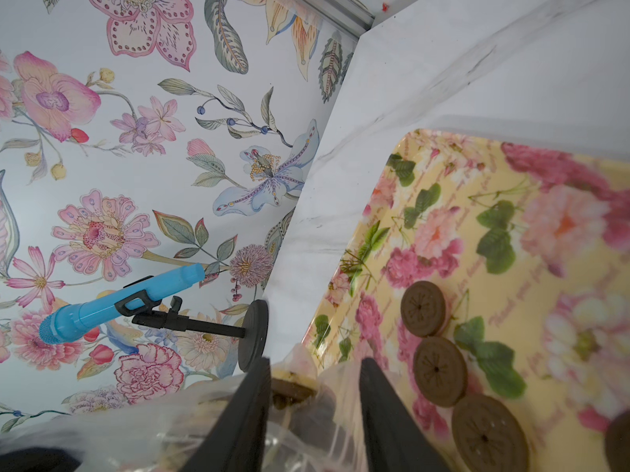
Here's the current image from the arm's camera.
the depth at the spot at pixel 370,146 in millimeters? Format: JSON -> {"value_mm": 276}
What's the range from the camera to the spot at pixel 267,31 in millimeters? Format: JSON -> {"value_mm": 408}
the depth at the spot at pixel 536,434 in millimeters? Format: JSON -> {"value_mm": 105}
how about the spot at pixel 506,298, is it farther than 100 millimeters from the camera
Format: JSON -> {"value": true}
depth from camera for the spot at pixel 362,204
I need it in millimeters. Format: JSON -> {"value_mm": 265}
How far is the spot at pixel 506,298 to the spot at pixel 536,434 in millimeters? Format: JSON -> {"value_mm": 49}
